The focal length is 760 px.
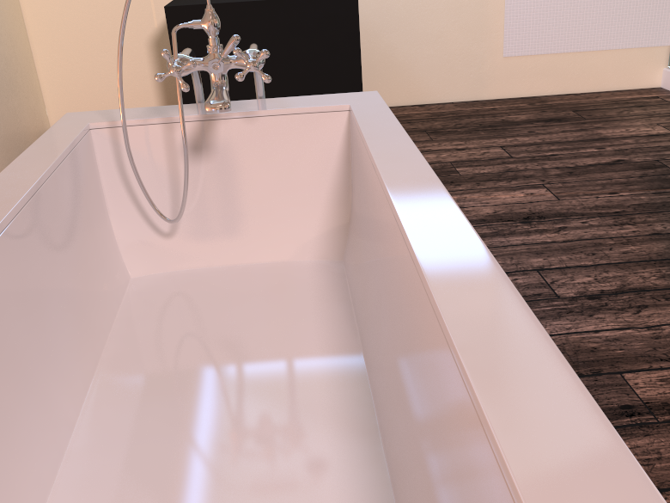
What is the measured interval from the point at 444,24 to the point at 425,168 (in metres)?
3.58

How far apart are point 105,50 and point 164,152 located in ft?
9.88

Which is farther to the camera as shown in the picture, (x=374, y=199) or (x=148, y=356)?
(x=148, y=356)

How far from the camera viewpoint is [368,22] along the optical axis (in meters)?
4.60

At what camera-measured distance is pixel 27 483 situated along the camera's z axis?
1.12m

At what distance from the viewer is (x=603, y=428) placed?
634mm

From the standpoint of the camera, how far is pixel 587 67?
4.82m

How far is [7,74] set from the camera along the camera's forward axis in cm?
406

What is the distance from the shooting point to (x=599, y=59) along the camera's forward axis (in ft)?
15.8

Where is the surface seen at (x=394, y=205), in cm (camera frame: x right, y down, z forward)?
(9, -7, 116)

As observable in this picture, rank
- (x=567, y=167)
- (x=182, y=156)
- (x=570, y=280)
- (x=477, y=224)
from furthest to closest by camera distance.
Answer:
1. (x=567, y=167)
2. (x=477, y=224)
3. (x=570, y=280)
4. (x=182, y=156)

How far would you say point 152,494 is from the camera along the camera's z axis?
1.15 meters

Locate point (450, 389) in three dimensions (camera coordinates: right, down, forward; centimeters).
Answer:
(12, 15, 81)

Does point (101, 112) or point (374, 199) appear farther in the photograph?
point (101, 112)

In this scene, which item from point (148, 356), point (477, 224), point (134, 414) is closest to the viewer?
point (134, 414)

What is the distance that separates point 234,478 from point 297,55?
2.70m

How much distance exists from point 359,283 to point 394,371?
0.45 metres

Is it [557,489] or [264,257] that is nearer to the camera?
[557,489]

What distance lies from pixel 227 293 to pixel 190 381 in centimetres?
36

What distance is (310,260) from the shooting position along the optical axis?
1901 millimetres

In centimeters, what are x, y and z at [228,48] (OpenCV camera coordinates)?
(-22, -42, 159)

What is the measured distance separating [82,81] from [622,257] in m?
3.40

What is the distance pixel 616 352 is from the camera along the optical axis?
1980 millimetres
